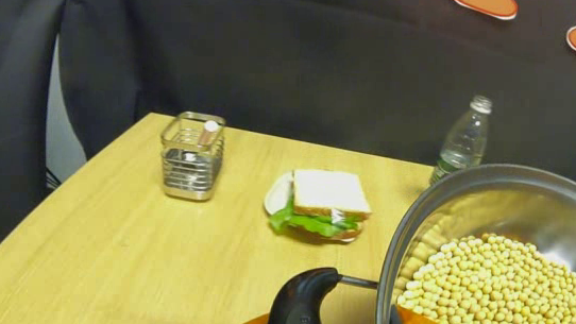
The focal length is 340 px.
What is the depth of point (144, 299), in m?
0.282
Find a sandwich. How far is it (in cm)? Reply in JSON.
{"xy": [317, 204], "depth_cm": 44.1}
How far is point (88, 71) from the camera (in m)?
0.635
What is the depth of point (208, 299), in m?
0.313
